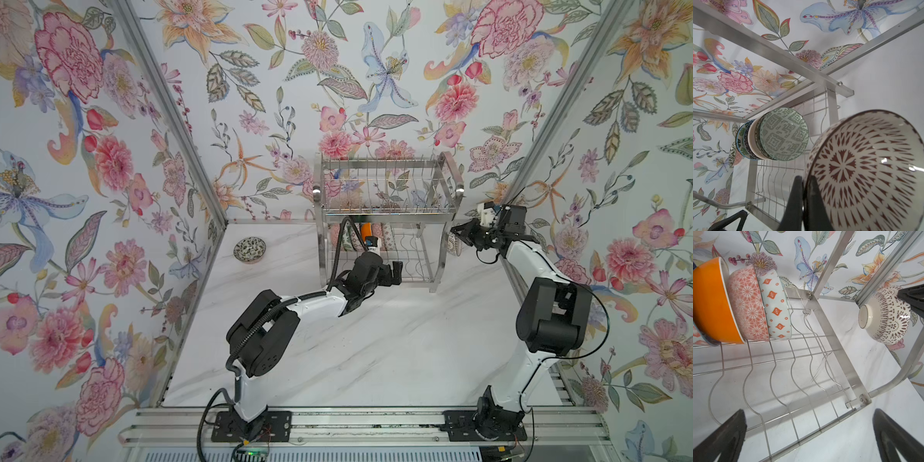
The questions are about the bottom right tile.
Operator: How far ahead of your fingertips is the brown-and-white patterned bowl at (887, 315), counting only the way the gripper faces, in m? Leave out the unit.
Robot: 0.167
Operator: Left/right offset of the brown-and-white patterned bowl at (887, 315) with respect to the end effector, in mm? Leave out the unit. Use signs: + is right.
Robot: +141
